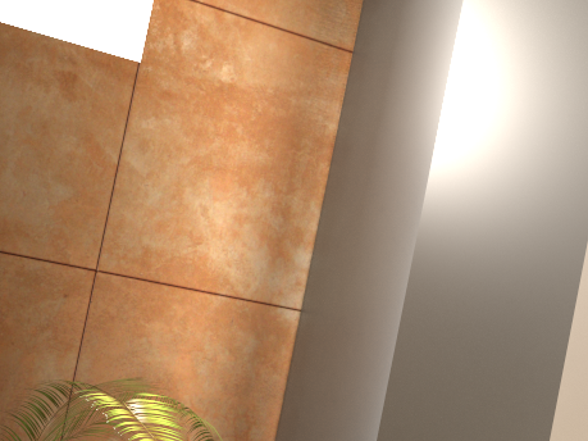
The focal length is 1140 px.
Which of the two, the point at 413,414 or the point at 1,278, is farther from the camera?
the point at 1,278

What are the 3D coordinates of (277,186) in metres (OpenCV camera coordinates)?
(-0.06, -0.12, 4.10)

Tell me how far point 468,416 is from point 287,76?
1517 mm

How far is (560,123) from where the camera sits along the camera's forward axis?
3.09 metres

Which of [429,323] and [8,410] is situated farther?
[8,410]

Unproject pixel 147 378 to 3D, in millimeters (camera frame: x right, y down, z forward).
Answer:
(-502, 544, 3877)

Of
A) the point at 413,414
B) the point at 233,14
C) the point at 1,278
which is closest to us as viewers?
the point at 413,414

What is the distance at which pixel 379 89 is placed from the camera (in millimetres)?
4006

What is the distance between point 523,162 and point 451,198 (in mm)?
262

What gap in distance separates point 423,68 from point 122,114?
101 cm

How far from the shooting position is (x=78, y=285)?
374 centimetres

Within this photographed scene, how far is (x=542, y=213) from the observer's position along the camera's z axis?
10.1 feet

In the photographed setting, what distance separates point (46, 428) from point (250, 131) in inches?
49.0

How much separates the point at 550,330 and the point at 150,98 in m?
1.60

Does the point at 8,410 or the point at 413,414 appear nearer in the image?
the point at 413,414

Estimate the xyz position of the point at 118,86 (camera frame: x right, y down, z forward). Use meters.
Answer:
(-0.59, -0.45, 3.78)

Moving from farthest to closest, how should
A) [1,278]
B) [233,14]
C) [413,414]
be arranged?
[233,14]
[1,278]
[413,414]

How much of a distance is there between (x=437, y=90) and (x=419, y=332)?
0.85 meters

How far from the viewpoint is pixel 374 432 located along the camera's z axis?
11.9ft

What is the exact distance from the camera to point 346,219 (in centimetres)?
402

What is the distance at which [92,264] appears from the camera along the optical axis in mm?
3762

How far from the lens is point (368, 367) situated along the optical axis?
3.72 m

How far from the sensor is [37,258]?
12.0ft
